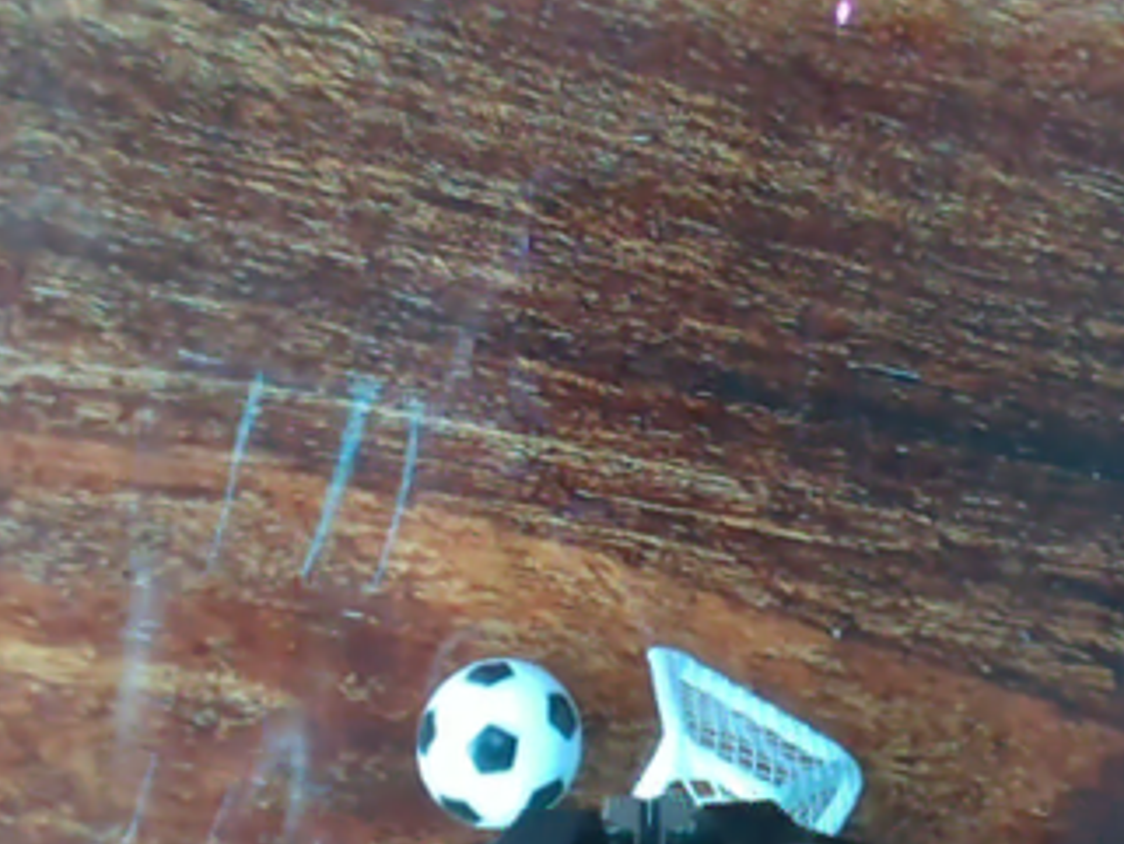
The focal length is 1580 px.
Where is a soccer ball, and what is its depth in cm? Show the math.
Pixel: (502, 723)
Opposite edges: (418, 744), (579, 744)
Apparent size = 579 - 418 = 161 px
Real size: about 3.4 cm
Distance = focal length * real size / apparent size = 1580 * 3.4 / 161 = 33.4 cm
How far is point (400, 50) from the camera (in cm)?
34.5
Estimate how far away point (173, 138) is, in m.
0.34
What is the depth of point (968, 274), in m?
0.36
